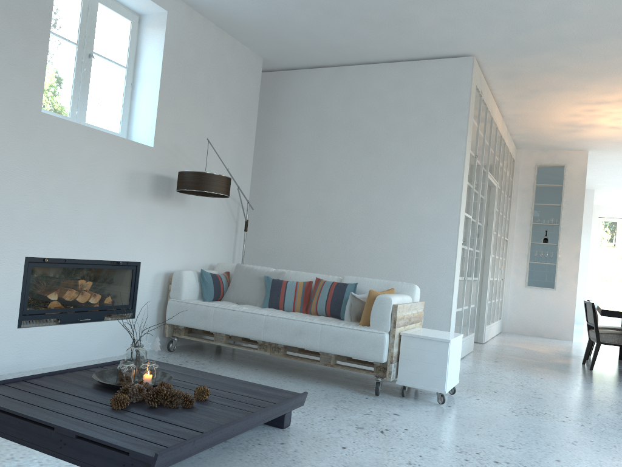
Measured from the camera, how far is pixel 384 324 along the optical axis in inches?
159

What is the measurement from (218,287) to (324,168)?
195 centimetres

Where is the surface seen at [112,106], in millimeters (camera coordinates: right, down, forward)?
(-1751, -1175, 4740)

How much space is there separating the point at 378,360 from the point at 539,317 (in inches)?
249

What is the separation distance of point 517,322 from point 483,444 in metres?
6.80

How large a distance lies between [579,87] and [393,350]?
4.20 metres

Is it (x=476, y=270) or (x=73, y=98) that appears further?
(x=476, y=270)

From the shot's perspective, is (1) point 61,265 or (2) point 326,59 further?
(2) point 326,59

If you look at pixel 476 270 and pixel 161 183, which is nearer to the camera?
pixel 161 183

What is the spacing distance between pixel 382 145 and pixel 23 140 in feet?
11.7

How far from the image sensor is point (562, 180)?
9268 millimetres

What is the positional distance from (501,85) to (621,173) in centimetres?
589

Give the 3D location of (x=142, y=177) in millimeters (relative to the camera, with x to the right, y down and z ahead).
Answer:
(-1469, -544, 4695)

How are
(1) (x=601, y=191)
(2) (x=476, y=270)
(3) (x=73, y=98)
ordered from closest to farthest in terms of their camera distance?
(3) (x=73, y=98) < (2) (x=476, y=270) < (1) (x=601, y=191)

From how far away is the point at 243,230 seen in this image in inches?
242

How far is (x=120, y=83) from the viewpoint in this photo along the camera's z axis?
15.8 feet

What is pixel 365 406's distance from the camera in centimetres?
375

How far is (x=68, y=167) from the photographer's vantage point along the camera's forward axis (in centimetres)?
402

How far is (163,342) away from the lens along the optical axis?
509cm

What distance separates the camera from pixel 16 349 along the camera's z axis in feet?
12.3

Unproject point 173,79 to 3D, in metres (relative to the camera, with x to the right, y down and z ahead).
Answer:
(-1.26, -1.48, 4.95)

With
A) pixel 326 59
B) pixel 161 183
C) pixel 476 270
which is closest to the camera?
pixel 161 183

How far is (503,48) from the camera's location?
5334 mm
